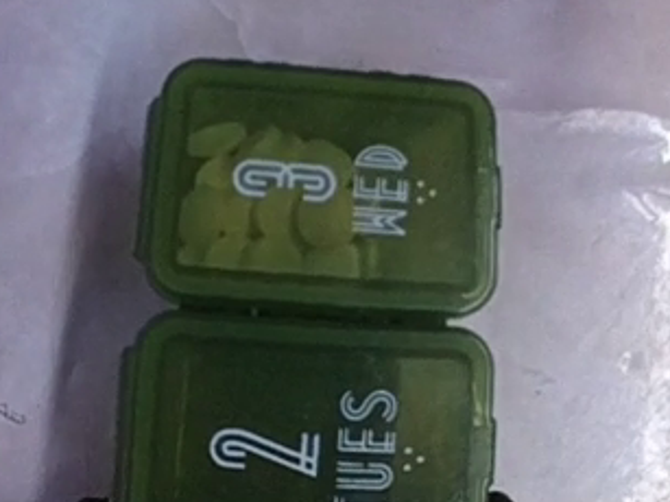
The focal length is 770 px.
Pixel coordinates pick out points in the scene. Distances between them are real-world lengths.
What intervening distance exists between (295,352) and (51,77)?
61 mm

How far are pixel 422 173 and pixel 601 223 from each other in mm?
41

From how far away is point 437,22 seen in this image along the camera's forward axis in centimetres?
11.7

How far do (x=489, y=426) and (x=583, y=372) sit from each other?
0.103 ft

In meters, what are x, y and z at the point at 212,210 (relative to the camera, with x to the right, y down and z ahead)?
(-0.013, -0.004, 0.084)

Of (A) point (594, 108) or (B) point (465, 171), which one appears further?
(A) point (594, 108)

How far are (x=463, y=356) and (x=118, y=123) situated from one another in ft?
0.202

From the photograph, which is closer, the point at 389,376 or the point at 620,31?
the point at 389,376

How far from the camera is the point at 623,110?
11.7cm

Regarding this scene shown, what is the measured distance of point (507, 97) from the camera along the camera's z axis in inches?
4.57

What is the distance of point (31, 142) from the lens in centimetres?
10.9

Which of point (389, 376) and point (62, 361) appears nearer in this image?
point (389, 376)

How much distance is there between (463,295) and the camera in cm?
8.6

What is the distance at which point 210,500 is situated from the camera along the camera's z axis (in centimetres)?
7.9

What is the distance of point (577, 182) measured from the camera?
0.375 ft

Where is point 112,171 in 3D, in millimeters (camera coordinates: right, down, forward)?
(-33, -11, 110)

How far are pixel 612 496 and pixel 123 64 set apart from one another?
9.9cm

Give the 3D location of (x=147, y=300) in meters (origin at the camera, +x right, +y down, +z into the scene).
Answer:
(-0.026, 0.007, 0.107)

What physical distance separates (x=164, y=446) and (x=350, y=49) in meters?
0.066

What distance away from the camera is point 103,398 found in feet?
0.342

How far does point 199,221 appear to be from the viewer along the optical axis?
0.084m
